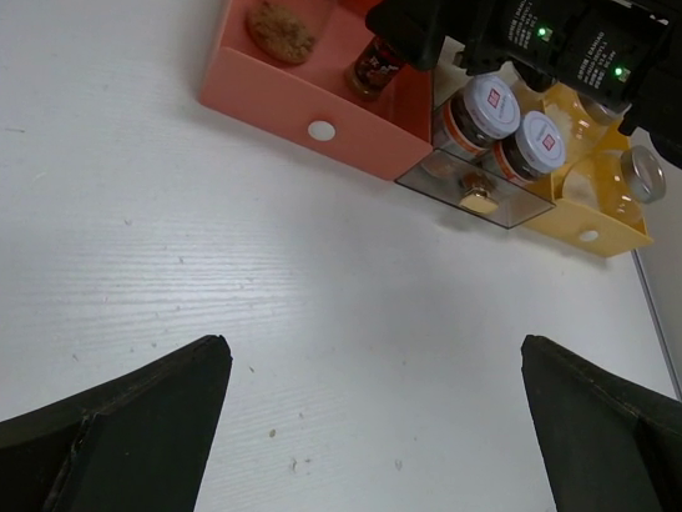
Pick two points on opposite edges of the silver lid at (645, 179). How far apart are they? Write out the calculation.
Actual size ≈ 6.6 cm
Opposite edges: (630, 148), (655, 199)
Apparent size = √((655 - 630)² + (199 - 148)²) = 57 px
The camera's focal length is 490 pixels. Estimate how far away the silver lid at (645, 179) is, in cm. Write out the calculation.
Depth = focal length × actual size / apparent size = 490 × 6.6 / 57 = 56.7 cm
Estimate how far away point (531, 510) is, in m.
0.45
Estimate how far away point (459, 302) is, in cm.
47.6
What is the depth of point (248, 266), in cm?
36.3
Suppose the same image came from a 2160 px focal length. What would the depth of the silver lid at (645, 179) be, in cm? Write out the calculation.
Depth = focal length × actual size / apparent size = 2160 × 6.6 / 57 = 250.1 cm
